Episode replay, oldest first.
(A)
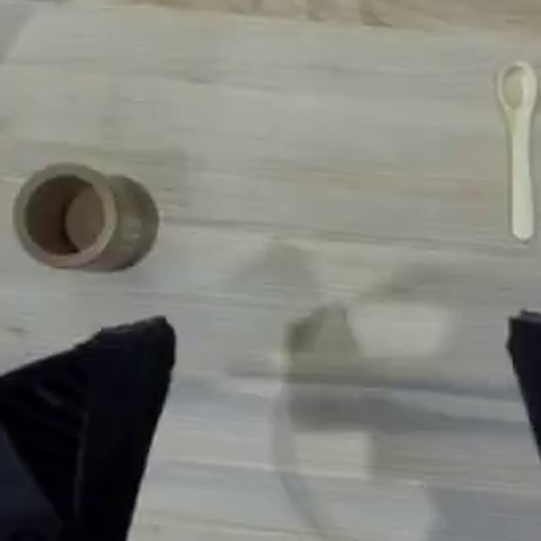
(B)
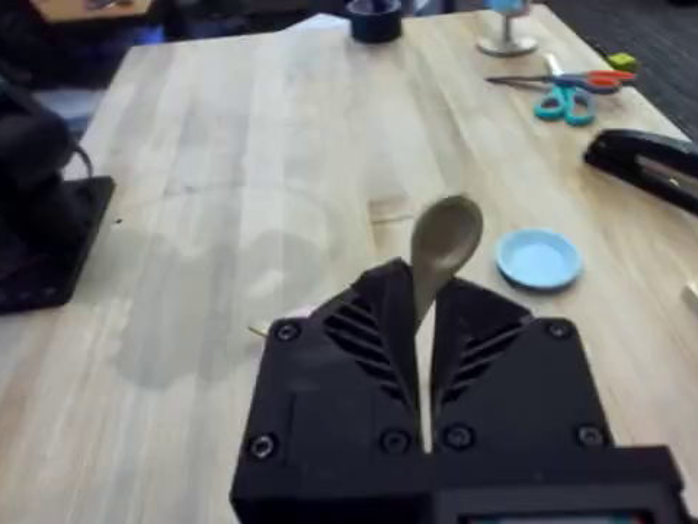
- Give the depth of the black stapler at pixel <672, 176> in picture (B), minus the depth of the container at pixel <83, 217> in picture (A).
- 118 mm
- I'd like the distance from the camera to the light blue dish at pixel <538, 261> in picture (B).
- about 503 mm
